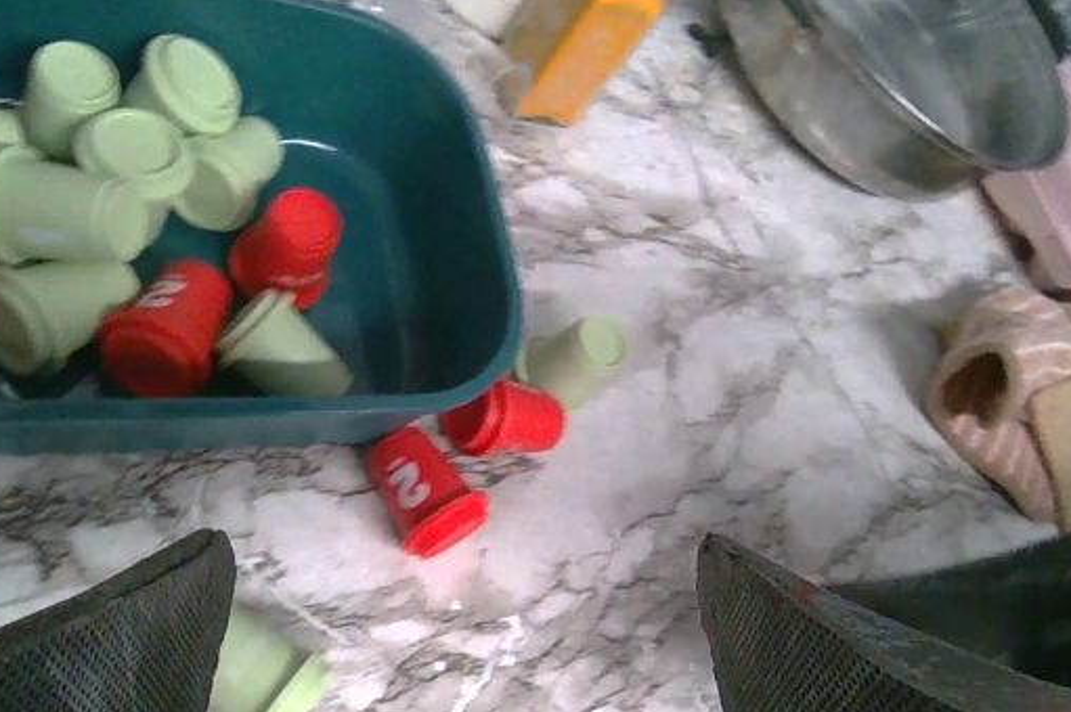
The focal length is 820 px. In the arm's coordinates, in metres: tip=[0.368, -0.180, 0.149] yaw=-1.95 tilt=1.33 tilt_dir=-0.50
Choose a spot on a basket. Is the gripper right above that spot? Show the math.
Basket: pixel (441, 220)
Spot straight below the gripper: (278, 652)
Offset right in the picture ~ 0.046 m
Offset up in the picture ~ 0.172 m
Picture right, in the arm's axes = (cos(yaw), sin(yaw)) = (cos(-1.95), sin(-1.95)) = (-0.370, -0.929)
Picture up, in the arm's axes = (-sin(yaw), cos(yaw)) = (0.929, -0.370)
Move = offset right * picture right + offset up * picture up = 0.046 * (-0.370, -0.929) + 0.172 * (0.929, -0.370) = (0.143, -0.106) m
Target = tip + move = (0.368, -0.180) + (0.143, -0.106) = (0.511, -0.286) m
Length of the move = sqrt(0.143**2 + (-0.106)**2) = 0.178 m
Lined up (within 0.02 m)? 0.178 >= 0.02, so no
